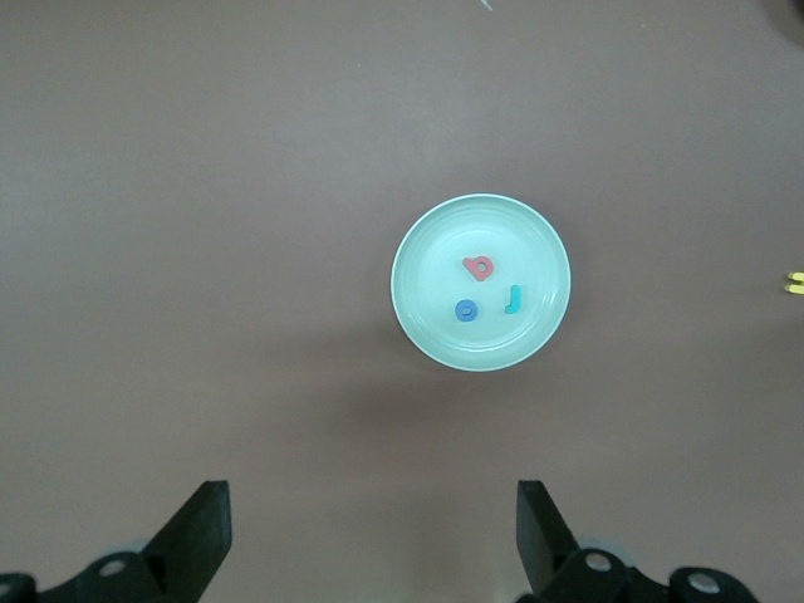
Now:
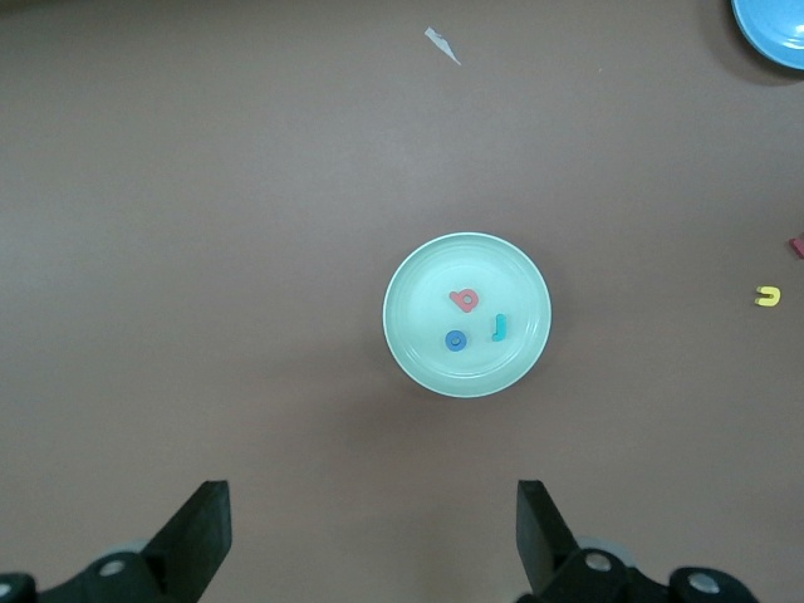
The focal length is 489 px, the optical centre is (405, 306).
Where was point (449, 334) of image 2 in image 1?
[459, 304]
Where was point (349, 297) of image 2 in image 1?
[356, 258]
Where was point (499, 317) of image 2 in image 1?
[514, 288]
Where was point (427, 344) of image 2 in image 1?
[436, 314]
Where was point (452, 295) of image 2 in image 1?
[466, 262]
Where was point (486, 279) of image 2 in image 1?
[503, 247]
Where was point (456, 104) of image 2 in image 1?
[483, 55]
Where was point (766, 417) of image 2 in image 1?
[786, 409]
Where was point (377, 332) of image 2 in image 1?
[383, 297]
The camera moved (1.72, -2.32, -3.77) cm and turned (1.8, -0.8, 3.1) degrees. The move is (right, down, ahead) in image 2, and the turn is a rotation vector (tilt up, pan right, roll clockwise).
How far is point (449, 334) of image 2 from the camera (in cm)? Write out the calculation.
Match in image 1: (459, 304)
Lens distortion: small
With the camera's turn undone = (459, 304) rotated by (-1.8, 0.8, -3.1) degrees = (466, 316)
Parallax in y = 316 - 334 = -18 px
Pixels from centre = 316 - 306 = 10 px
Depth = (focal length * move down - pixels from centre * move ahead) / parallax = (489 * (-2.32) - 10 * (-3.77)) / (-18) = (-1134.48 - (-37.7)) / (-18) = -1096.78 / (-18) = 60.9 cm
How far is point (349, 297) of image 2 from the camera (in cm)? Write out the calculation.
Match in image 1: (356, 258)
Lens distortion: small
With the camera's turn undone = (356, 258) rotated by (-1.8, 0.8, -3.1) degrees = (361, 276)
Parallax in y = 276 - 297 = -21 px
Pixels from centre = 276 - 306 = -30 px
Depth = (focal length * move down - pixels from centre * move ahead) / parallax = (489 * (-2.32) - (-30) * (-3.77)) / (-21) = (-1134.48 - 113.1) / (-21) = -1247.58 / (-21) = 59.4 cm
